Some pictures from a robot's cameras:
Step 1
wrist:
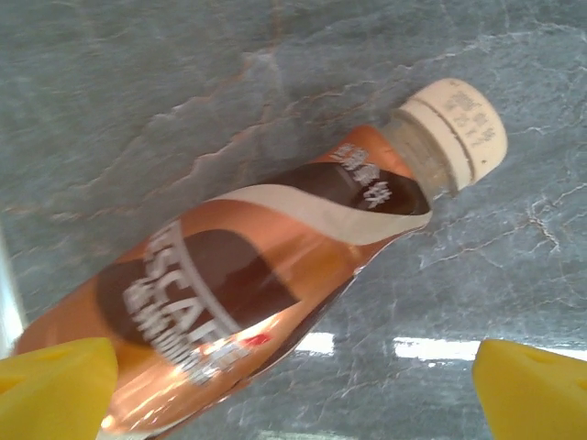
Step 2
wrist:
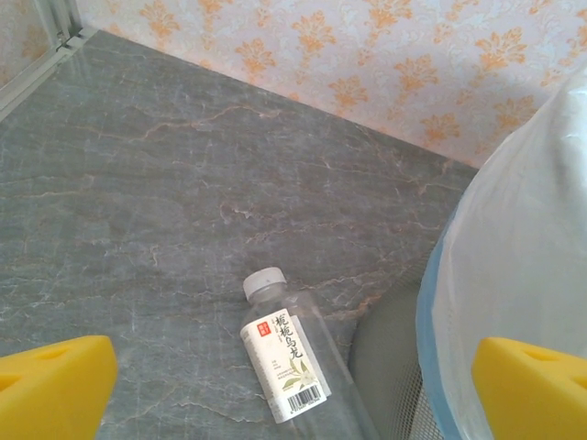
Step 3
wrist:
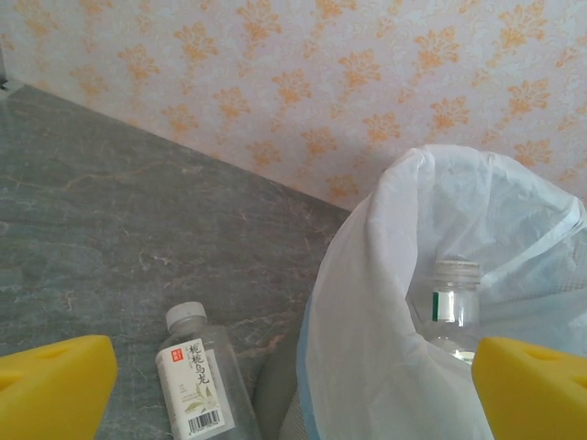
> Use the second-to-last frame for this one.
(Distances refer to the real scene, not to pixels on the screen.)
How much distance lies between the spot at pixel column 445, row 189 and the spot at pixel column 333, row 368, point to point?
30.8cm
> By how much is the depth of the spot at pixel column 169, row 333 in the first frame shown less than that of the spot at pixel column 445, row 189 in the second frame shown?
41.9cm
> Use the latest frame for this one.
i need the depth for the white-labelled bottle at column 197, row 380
32.4cm
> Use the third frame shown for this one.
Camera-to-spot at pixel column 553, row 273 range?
31.0cm
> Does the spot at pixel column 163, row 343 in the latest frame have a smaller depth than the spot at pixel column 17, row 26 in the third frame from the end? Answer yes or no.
no
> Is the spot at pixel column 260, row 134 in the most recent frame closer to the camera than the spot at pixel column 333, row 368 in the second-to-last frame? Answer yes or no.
no
